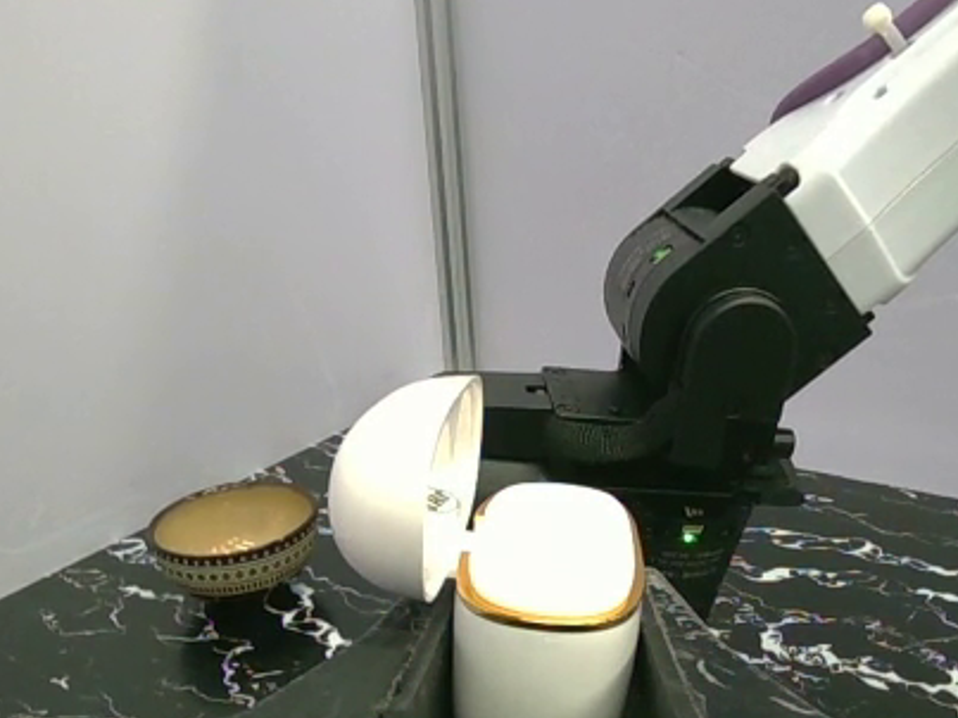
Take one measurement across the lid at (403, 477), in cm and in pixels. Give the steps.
True size ≈ 3.0 cm
Edge pixels: (385, 589), (420, 382)
Apparent size = √((420 − 385)² + (589 − 382)²) = 210 px
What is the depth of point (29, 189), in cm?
62.3
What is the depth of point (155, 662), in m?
0.582
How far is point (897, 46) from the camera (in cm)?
28.2
